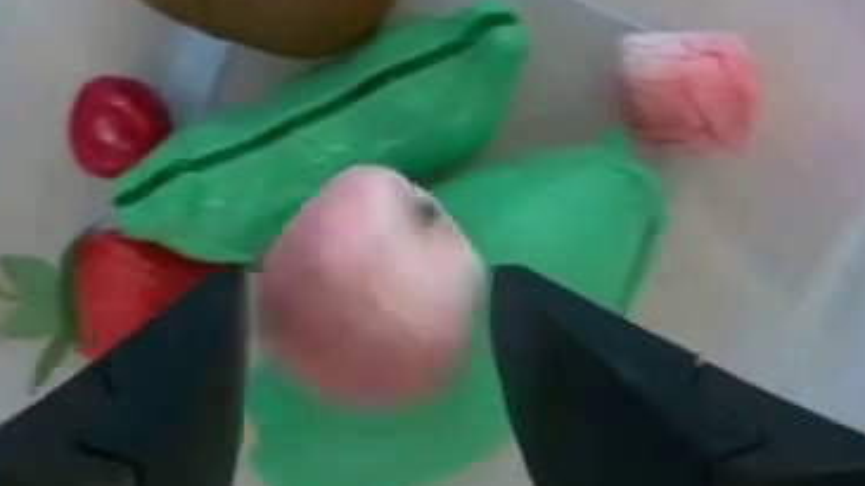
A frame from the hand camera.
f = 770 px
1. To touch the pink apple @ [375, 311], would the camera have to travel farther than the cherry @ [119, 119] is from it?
No
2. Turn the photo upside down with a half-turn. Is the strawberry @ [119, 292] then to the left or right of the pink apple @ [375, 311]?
Right
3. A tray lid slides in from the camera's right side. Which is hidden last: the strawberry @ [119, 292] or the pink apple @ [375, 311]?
The strawberry
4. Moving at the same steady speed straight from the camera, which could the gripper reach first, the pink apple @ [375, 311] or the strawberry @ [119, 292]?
The pink apple
